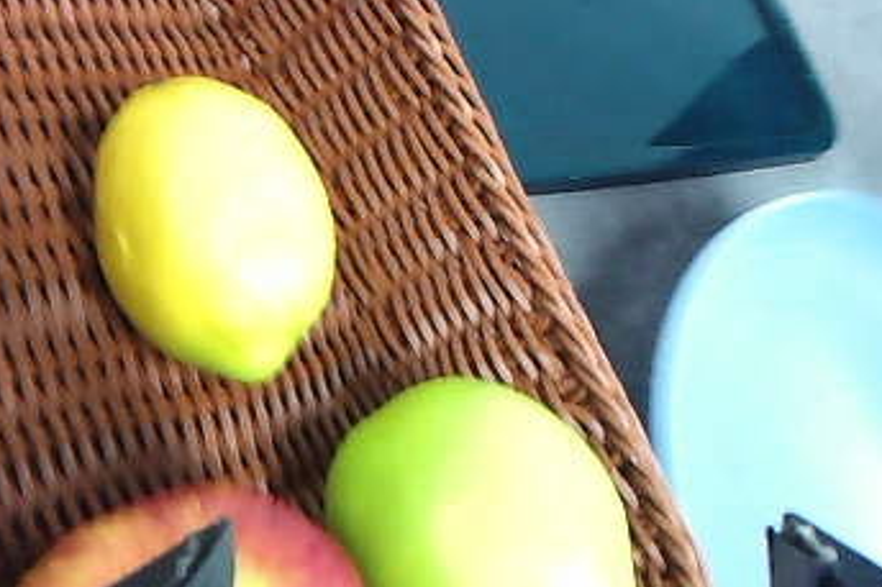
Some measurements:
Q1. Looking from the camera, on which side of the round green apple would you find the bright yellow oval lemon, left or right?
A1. Left

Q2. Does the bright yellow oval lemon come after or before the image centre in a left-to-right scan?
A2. Before

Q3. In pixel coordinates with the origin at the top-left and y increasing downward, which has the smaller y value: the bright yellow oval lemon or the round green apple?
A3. The bright yellow oval lemon

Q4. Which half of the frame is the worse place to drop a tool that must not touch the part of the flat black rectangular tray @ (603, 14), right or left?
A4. Right

